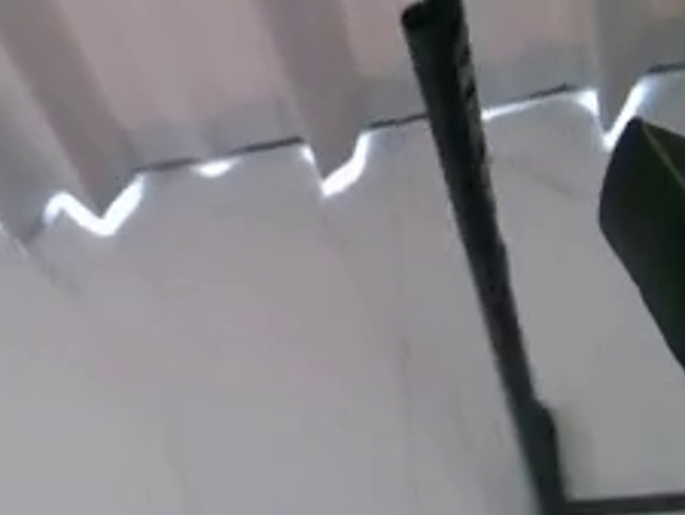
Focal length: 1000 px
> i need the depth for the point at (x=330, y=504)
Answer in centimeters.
about 121cm
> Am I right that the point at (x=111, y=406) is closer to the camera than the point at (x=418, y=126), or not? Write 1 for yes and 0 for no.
1
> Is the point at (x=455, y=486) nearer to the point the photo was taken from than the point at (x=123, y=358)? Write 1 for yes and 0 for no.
1
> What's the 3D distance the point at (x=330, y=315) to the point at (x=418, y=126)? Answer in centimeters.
about 37cm
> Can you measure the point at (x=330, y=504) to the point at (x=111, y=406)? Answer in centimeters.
about 35cm
